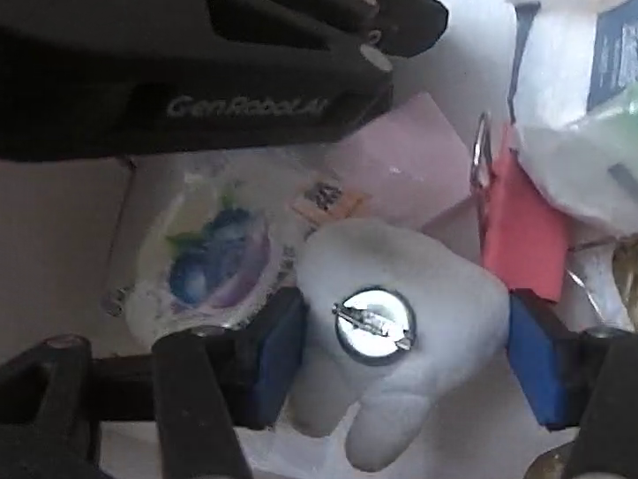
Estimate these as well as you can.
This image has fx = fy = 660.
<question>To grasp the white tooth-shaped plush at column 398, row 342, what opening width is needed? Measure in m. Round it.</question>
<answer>0.04</answer>
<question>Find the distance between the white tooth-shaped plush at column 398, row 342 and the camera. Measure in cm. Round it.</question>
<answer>12</answer>
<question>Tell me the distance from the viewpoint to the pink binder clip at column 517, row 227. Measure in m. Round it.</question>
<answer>0.18</answer>
